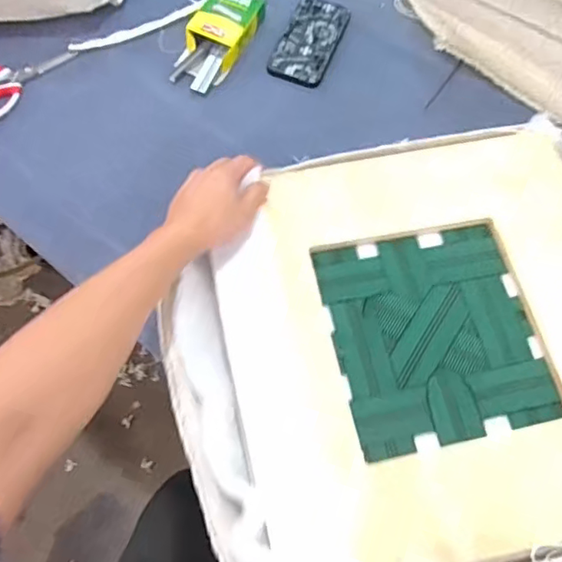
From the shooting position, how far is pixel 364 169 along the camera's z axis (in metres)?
0.67

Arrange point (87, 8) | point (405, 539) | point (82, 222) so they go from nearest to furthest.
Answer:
point (405, 539), point (82, 222), point (87, 8)

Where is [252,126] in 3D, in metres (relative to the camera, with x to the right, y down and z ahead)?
(-0.043, -0.214, 0.827)

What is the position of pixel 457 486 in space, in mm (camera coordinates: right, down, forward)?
(162, 192, 524)

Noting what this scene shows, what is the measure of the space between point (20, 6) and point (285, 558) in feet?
2.66

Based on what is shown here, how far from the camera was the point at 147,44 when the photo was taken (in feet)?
2.76

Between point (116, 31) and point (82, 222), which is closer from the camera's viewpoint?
point (82, 222)

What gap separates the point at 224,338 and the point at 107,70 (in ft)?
1.50

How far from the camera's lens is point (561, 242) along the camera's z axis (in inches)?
25.37

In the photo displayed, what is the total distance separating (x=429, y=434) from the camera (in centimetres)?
55.0

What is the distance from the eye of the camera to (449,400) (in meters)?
0.57

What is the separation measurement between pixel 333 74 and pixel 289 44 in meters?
0.08

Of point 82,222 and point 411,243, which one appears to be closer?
point 411,243

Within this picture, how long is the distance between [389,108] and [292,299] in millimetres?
394

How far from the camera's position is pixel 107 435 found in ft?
4.24

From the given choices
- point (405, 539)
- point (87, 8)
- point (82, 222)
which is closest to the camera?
point (405, 539)

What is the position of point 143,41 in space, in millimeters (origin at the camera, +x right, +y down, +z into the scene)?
(-201, -340, 846)

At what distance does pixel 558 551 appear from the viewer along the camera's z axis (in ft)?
1.63

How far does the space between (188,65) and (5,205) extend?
1.064ft

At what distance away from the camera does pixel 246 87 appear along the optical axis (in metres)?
0.83

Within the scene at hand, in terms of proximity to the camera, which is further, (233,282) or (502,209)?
(502,209)

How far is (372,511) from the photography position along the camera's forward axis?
0.51 metres

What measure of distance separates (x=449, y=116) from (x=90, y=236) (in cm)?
52.2
